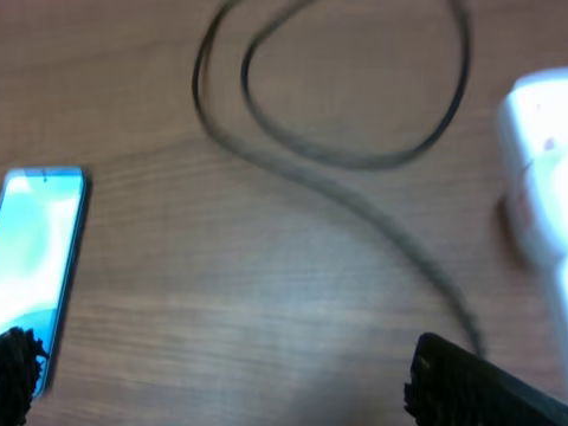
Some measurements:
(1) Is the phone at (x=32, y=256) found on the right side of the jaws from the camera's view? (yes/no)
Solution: no
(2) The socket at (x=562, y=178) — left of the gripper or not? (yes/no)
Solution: no
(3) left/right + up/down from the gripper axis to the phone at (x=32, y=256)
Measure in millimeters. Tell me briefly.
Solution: You'd move 146 millimeters to the left and 76 millimeters down.
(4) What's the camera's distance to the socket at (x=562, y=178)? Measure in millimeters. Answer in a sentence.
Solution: The camera's distance to the socket at (x=562, y=178) comes out to 176 millimeters.
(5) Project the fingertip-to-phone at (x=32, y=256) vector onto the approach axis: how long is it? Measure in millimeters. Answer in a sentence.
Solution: Along the tool axis, the phone at (x=32, y=256) sits beyond the tool tip by 170 millimeters.
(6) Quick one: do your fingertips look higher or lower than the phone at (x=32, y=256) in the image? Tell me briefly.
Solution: The fingertips are lower in the image.
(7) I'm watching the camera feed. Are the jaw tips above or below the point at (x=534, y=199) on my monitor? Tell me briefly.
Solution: The jaw tips appear below the point at (x=534, y=199) in the frame.
